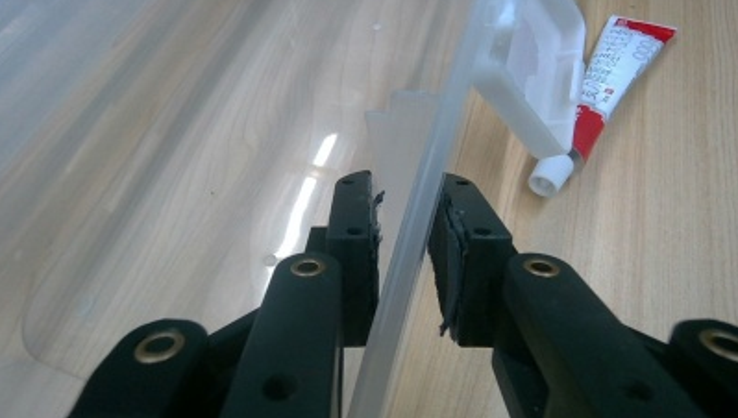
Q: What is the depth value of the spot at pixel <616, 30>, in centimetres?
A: 22.0 centimetres
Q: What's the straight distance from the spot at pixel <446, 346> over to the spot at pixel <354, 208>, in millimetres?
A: 92 millimetres
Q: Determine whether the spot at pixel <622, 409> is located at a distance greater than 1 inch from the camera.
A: yep
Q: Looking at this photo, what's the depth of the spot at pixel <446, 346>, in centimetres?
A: 16.0 centimetres
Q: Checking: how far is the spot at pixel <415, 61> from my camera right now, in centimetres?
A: 23.7 centimetres
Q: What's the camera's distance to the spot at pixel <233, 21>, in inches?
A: 10.8 inches
